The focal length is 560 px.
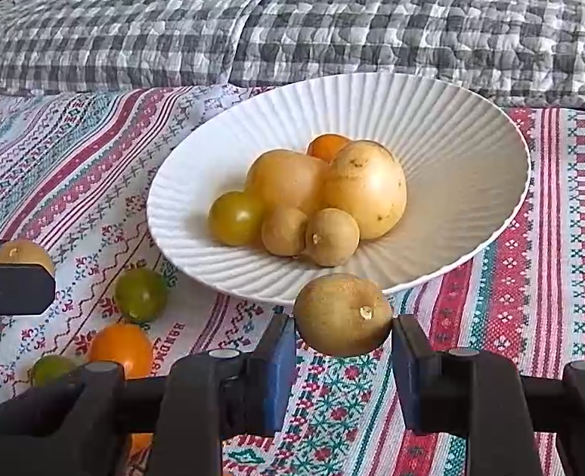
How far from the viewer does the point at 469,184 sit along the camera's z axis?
11.50 inches

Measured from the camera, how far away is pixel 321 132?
14.52 inches

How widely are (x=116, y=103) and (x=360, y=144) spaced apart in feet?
0.973

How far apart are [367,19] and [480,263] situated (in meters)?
0.248

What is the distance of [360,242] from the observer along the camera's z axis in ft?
0.964

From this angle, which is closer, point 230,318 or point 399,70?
point 230,318

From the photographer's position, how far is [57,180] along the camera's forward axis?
41.4 centimetres

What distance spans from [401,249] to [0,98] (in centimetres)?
55.1

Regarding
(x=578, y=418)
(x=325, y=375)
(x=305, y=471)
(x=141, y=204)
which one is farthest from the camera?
(x=141, y=204)

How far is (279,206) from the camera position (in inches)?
11.41

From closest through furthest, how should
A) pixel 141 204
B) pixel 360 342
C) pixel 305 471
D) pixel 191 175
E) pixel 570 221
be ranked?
pixel 360 342, pixel 305 471, pixel 570 221, pixel 191 175, pixel 141 204

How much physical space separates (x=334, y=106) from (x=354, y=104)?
13 millimetres

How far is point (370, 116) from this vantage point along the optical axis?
0.364 meters

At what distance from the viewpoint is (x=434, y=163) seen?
1.060ft

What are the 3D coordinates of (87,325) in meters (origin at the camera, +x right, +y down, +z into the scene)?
(-0.117, 0.051, 0.303)

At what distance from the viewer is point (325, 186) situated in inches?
11.26

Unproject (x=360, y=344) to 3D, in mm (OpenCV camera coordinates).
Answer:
(16, 26, 136)

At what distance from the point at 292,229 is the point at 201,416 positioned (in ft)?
0.661

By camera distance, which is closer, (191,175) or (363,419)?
(363,419)

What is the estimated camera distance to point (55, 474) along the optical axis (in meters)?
0.060

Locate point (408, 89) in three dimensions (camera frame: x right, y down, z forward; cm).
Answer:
(7.6, -9.8, 36.0)

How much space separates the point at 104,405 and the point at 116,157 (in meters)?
0.378

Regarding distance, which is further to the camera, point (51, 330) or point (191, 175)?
point (191, 175)
